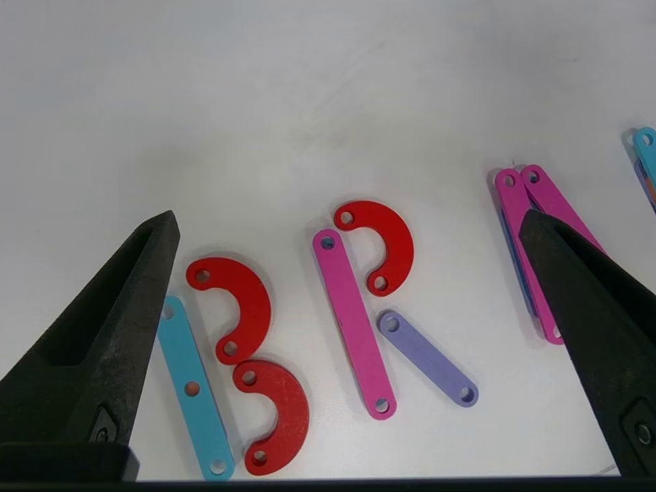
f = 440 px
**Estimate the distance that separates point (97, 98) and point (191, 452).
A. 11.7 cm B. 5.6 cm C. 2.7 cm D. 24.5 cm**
D

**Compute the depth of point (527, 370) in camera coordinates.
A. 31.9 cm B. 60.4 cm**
A

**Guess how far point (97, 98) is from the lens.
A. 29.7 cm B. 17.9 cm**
A

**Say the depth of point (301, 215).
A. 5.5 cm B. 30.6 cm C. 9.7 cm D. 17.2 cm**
B

